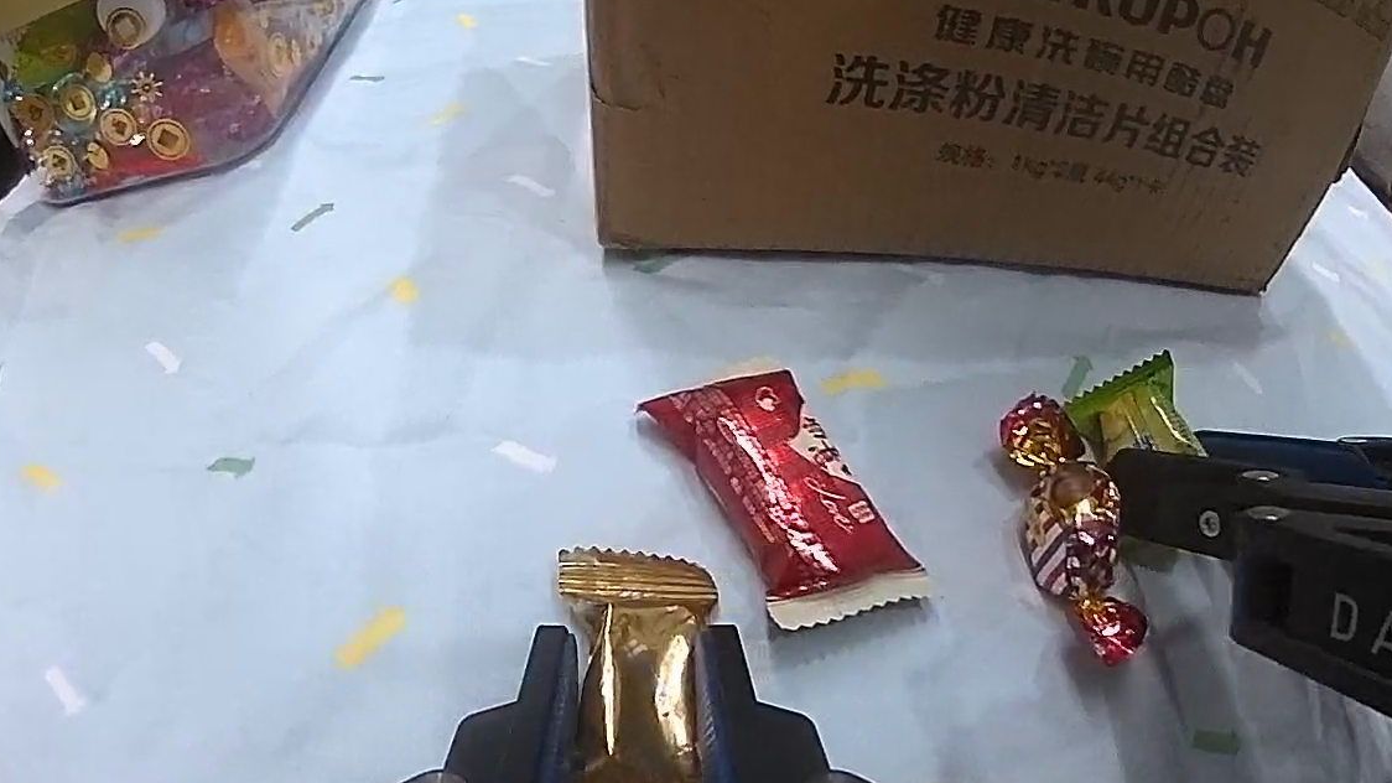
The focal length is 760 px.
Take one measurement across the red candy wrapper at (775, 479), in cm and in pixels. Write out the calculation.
True size ≈ 5.2 cm
Opposite edges: (714, 382), (859, 612)
Size in pixels = √((859 - 714)² + (612 - 382)²) = 272 px
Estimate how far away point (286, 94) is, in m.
0.246
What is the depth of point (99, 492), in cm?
15.1
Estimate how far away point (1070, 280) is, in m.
0.192
